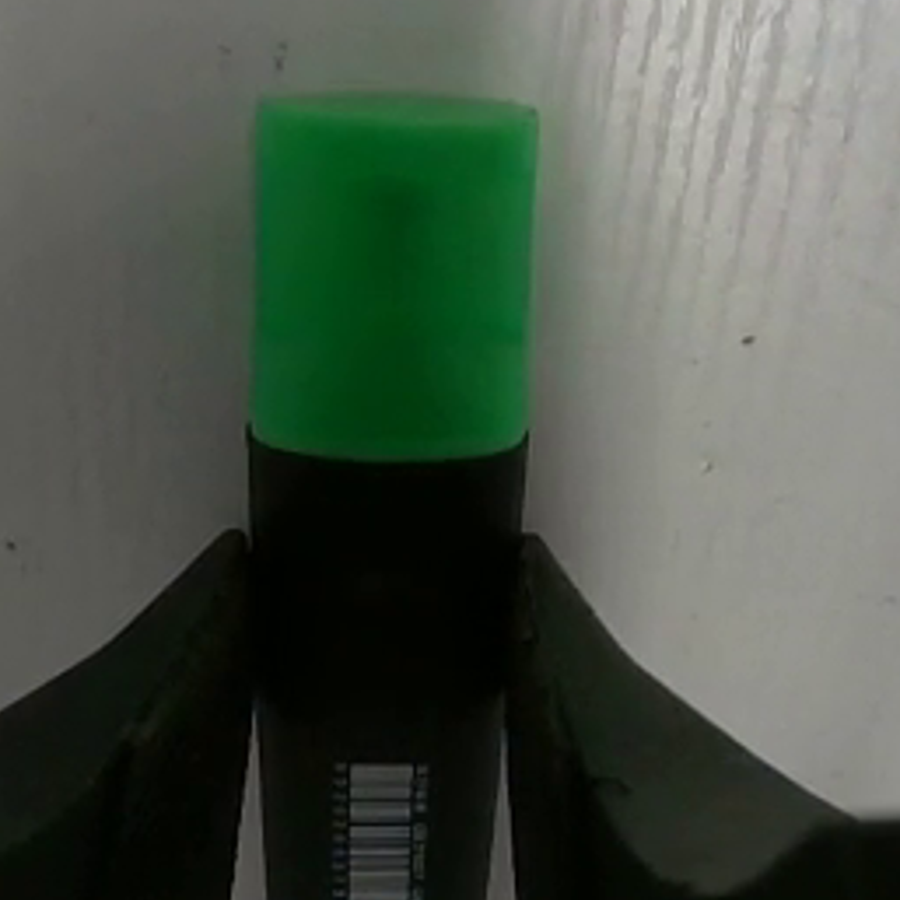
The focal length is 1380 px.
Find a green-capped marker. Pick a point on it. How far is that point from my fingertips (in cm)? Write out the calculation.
Where the fingertips would meet: pixel (380, 566), depth ≈ 14.9 cm
Green-capped marker: pixel (393, 197), depth ≈ 11.6 cm
Forward = object depth - fingertip depth = 11.6 - 14.9 = -3.3 cm
Right of the fingertips ≈ 0.3 cm
Down from the fingertips ≈ -3.5 cm
Straight-line distance = sqrt(forward^2 + right^2 + down^2) = sqrt((-3.3)^2 + 0.3^2 + (-3.5)^2) = 4.8 cm
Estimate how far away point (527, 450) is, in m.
0.133
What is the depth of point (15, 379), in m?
0.144
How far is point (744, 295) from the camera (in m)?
0.139
